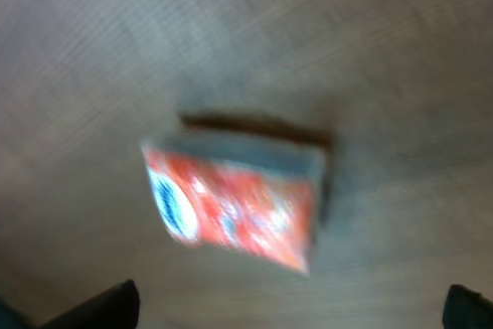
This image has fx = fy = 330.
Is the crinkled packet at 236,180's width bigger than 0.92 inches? Yep.
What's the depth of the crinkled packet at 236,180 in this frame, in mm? 123 millimeters.
